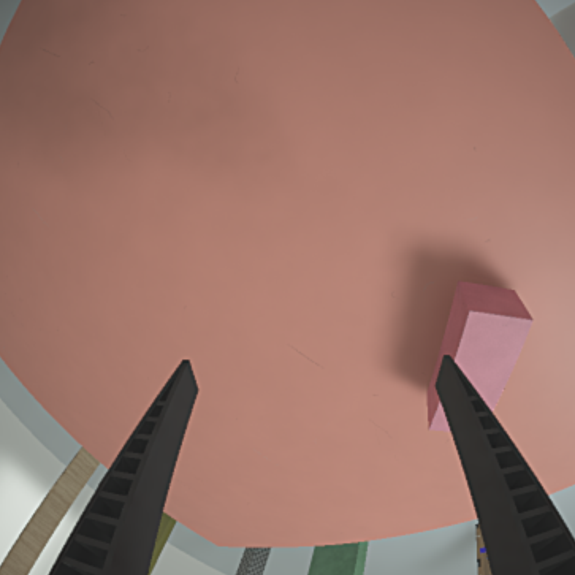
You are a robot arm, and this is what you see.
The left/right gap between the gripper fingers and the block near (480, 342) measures 0.103 metres right.
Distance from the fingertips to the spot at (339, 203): 0.125 metres.
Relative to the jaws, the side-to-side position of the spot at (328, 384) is 0.013 metres right.
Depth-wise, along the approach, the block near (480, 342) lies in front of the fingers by 0.056 metres.
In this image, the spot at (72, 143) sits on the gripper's left.
